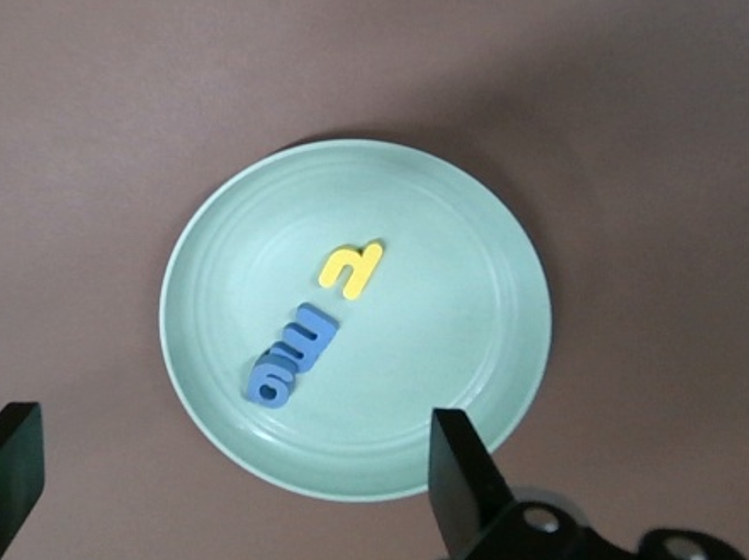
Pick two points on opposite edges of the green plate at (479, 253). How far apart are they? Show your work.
Physical size ≈ 19.9 cm
Edges: (188, 415), (518, 222)
Size in the image = sqrt((518 - 188)^2 + (415 - 222)^2) = 382 px
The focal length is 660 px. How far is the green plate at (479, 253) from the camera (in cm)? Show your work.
Depth = focal length * physical size / size in the image = 660 * 19.9 / 382 = 34.4 cm
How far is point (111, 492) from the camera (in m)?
0.403
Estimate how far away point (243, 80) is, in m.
0.341
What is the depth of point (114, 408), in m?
0.390
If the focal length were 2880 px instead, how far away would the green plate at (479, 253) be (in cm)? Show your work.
Depth = focal length * physical size / size in the image = 2880 * 19.9 / 382 = 150.0 cm
